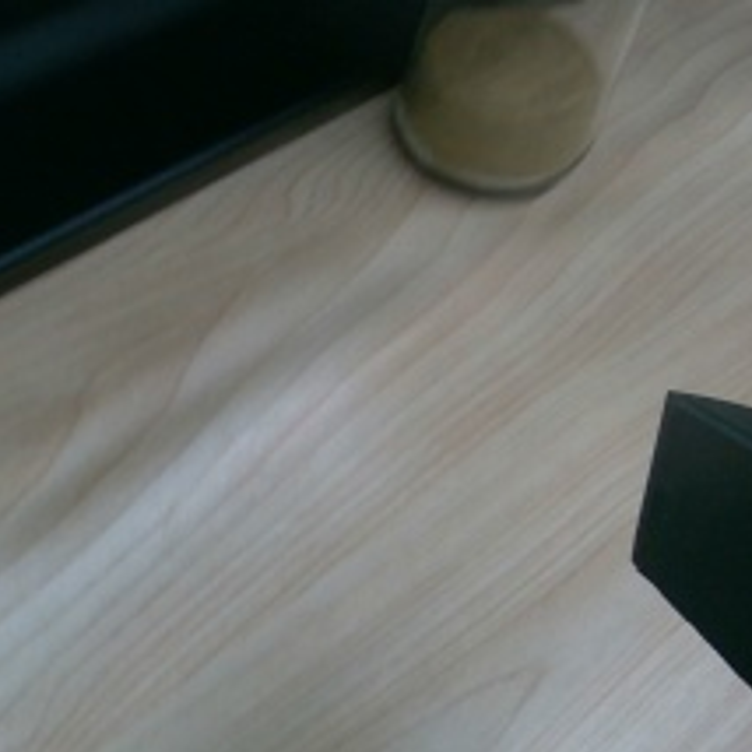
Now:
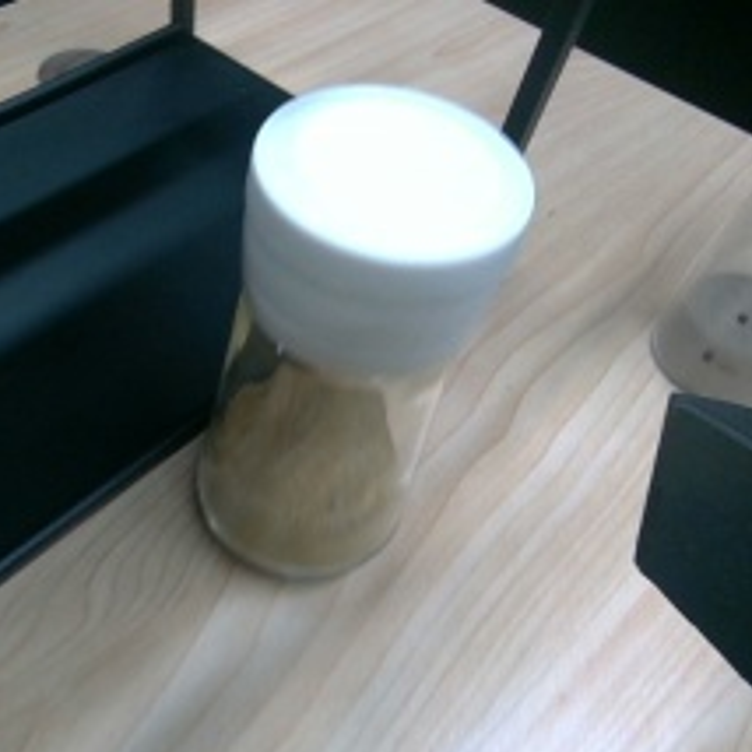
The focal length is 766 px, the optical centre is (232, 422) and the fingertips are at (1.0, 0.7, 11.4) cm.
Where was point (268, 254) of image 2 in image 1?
out of view
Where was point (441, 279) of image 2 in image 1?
out of view
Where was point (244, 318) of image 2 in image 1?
out of view
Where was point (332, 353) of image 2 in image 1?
out of view
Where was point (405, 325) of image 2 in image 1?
out of view
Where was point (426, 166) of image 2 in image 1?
out of view
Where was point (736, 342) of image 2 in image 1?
out of view
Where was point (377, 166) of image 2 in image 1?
out of view
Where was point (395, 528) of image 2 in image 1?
[585, 154]
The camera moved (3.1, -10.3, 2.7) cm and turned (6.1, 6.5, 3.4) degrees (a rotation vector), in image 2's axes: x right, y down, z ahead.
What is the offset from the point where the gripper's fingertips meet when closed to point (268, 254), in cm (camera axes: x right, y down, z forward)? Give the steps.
Same point in image 1: out of view, so can't triangulate
Depth by eye ≈ 16.3 cm
Right of the camera = (x - centre x) * depth / focal length = (268 - 232) * 16.3 / 766 = 0.8 cm
Down from the camera = (y - centre y) * depth / focal length = (254 - 422) * 16.3 / 766 = -3.6 cm
Offset = (right, down, depth) - fingertips = (0.8, -3.6, 16.3) - (1.0, 0.7, 11.4) = (-0.2, -4.3, 4.9) cm
Between the fingers? no
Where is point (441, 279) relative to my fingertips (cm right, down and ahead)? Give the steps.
Same point in image 1: out of view, so can't triangulate
Depth by eye ≈ 15.4 cm
Right of the camera = (x - centre x) * depth / focal length = (441 - 232) * 15.4 / 766 = 4.2 cm
Down from the camera = (y - centre y) * depth / focal length = (279 - 422) * 15.4 / 766 = -2.9 cm
Offset = (right, down, depth) - fingertips = (4.2, -2.9, 15.4) - (1.0, 0.7, 11.4) = (3.2, -3.6, 4.0) cm
Between the fingers? no
